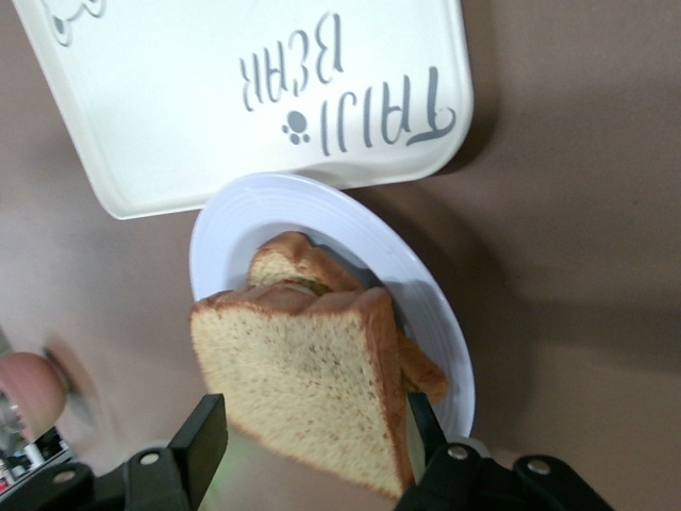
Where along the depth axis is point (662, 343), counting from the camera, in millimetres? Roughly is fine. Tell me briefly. Maybe 172 mm.
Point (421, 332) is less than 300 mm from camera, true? yes
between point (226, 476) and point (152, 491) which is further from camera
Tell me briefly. Probably point (226, 476).
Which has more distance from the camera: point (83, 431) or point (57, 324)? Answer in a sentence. Point (83, 431) is farther.
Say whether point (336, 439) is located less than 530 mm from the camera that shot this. yes
